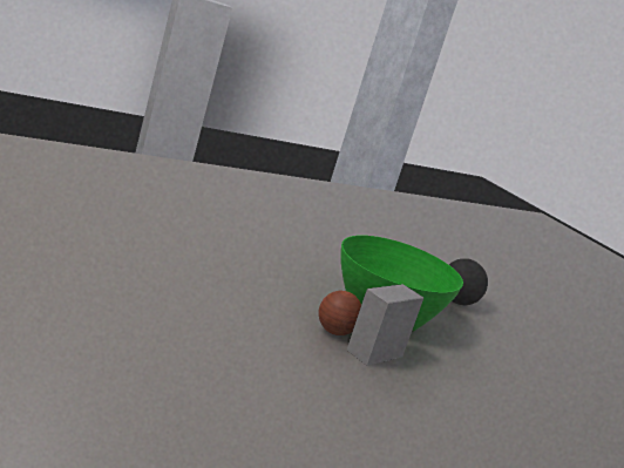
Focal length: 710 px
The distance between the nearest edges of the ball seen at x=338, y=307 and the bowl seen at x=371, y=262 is 2 cm.
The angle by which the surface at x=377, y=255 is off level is 69 degrees.
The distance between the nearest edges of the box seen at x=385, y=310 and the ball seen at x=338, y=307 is 1 cm.
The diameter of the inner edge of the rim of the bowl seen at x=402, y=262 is 13 cm.
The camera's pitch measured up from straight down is 72 degrees.
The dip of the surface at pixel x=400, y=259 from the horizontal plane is 69 degrees.
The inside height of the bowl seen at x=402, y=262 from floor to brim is 5 cm.
